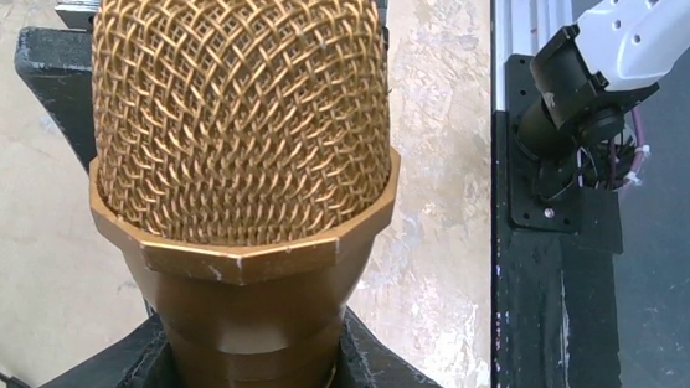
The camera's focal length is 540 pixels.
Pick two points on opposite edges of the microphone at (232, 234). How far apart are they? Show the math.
True size: about 3.9 cm
Edge pixels: (103, 234), (375, 234)
Size in pixels = 375 - 103 = 272 px
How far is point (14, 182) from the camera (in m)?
0.508
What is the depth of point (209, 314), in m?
0.080
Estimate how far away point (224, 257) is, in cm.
7.0
